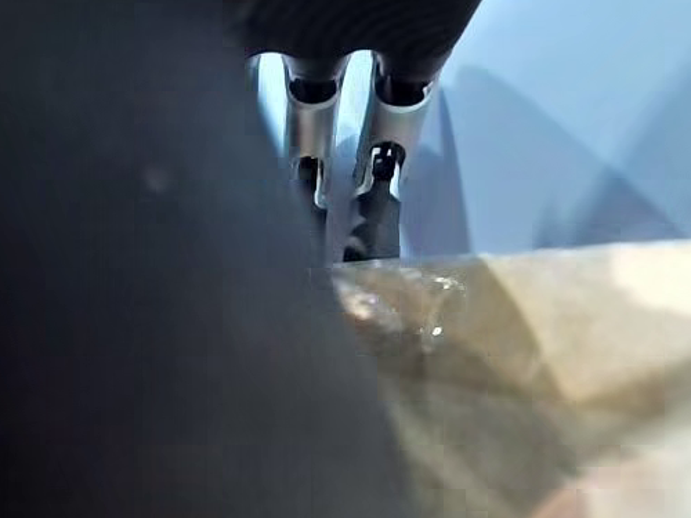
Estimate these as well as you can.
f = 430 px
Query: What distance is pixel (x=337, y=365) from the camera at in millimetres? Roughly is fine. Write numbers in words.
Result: Eighty-seven millimetres
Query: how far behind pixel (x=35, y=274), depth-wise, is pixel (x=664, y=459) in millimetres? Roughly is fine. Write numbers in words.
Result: Seventy millimetres
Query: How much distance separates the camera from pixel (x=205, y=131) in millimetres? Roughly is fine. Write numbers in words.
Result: Sixty-two millimetres
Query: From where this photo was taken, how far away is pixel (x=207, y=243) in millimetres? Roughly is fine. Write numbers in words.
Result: Sixty-one millimetres
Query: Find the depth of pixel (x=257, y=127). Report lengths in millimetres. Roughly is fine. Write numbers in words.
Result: Seventy-five millimetres
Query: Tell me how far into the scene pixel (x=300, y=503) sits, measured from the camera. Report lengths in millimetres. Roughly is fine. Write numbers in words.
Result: Sixty-eight millimetres
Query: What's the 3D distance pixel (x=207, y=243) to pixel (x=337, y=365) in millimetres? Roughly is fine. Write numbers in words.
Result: Thirty-nine millimetres
